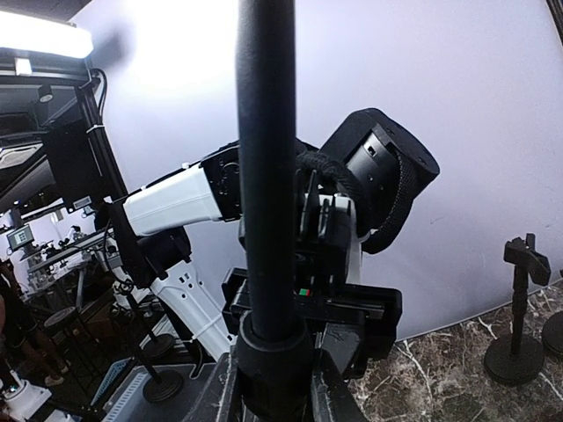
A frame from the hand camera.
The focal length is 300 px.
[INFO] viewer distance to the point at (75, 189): 0.646 metres
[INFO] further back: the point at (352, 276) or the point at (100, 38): the point at (100, 38)
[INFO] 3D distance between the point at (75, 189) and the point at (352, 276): 0.728 metres
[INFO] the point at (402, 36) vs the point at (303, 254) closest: the point at (303, 254)
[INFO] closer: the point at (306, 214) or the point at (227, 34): the point at (306, 214)
